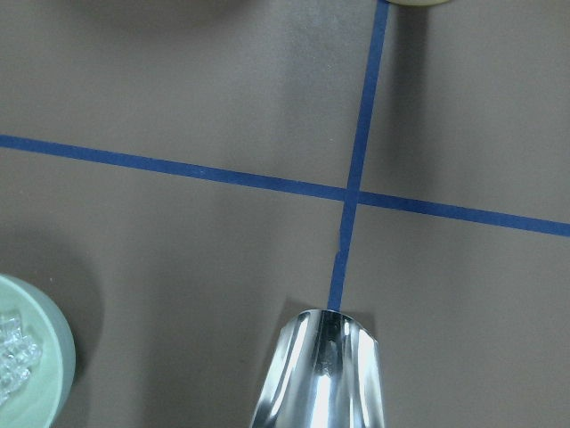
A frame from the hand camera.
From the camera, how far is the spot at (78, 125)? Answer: about 12.9in
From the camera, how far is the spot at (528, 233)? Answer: about 12.5in
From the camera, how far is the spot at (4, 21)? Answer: about 13.0in
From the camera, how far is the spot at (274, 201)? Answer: about 12.7in
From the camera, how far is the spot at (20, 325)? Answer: about 12.4in
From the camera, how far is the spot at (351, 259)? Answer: about 12.5in
